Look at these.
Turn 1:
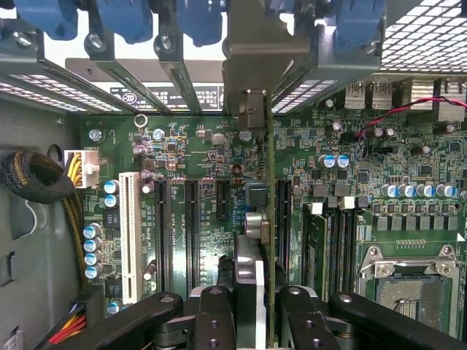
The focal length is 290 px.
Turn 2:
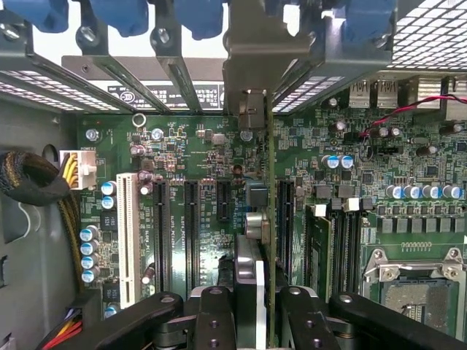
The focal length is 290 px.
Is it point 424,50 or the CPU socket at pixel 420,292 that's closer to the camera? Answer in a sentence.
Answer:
Of point 424,50 and the CPU socket at pixel 420,292, nearest the camera position is point 424,50.
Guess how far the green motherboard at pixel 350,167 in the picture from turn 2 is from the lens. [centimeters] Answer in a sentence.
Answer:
The green motherboard at pixel 350,167 in the picture from turn 2 has a depth from the camera of 19 cm.
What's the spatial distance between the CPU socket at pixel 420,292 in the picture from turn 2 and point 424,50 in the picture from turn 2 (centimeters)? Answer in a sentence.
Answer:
The straight-line distance between the CPU socket at pixel 420,292 in the picture from turn 2 and point 424,50 in the picture from turn 2 is 16 cm.
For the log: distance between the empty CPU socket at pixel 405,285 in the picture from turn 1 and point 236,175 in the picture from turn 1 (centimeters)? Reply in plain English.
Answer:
Straight-line distance, the empty CPU socket at pixel 405,285 in the picture from turn 1 to point 236,175 in the picture from turn 1: 15 cm.
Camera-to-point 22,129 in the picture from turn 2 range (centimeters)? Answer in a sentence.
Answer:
Point 22,129 in the picture from turn 2 is at a depth of 14 cm.
